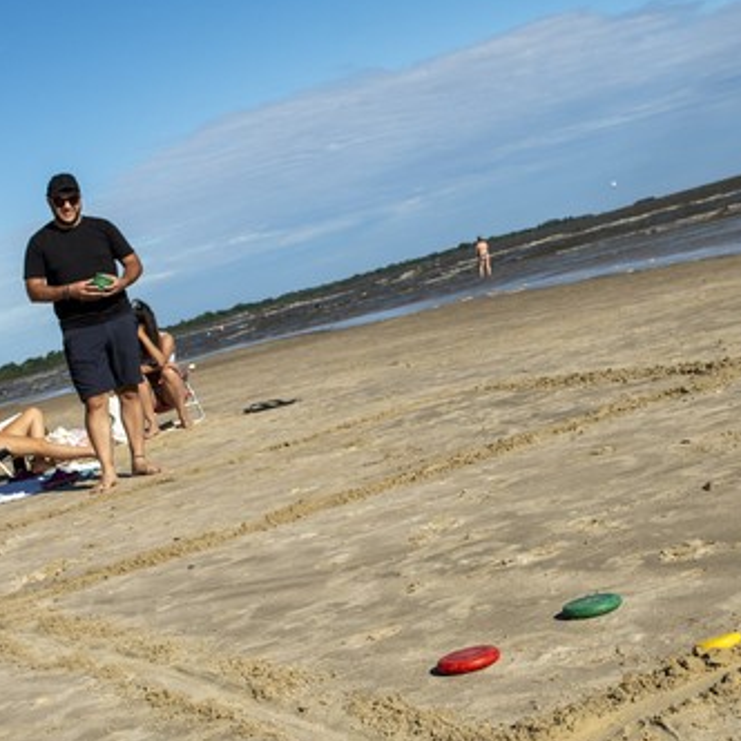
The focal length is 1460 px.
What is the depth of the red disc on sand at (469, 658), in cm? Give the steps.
Edges: (431, 670), (500, 653)
Physical size ≈ 20.6 cm
Apparent size = √((500 − 431)² + (670 − 653)²) = 71 px
Depth = focal length × physical size ÷ apparent size = 1460 × 20.6 ÷ 71 = 423.6 cm
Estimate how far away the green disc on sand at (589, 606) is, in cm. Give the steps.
Edges: (556, 614), (623, 600)
Physical size ≈ 21.0 cm
Apparent size = √((623 − 556)² + (614 − 600)²) = 68 px
Depth = focal length × physical size ÷ apparent size = 1460 × 21.0 ÷ 68 = 450.9 cm
